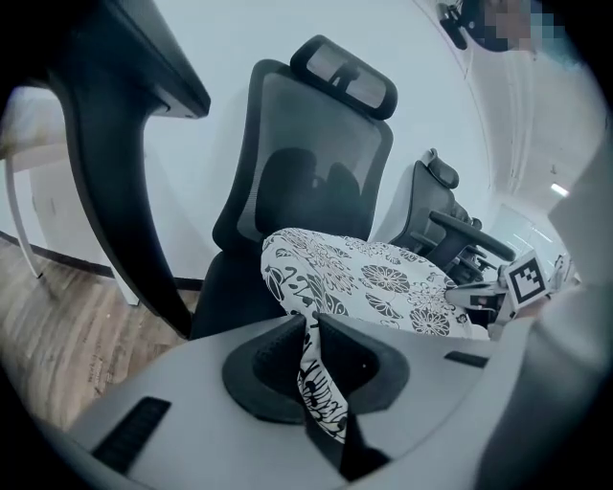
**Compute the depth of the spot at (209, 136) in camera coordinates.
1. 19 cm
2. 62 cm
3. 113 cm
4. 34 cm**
4

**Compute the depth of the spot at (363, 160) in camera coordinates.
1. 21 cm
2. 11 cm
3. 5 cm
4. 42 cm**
4

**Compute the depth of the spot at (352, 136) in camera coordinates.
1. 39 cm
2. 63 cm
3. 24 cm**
1

